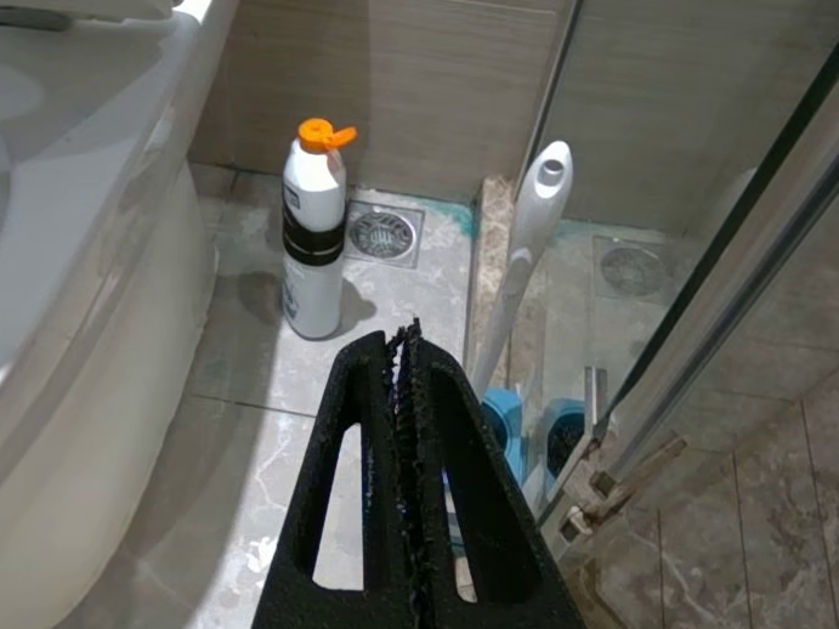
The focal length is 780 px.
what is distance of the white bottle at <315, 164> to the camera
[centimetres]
72 centimetres
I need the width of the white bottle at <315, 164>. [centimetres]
6 centimetres
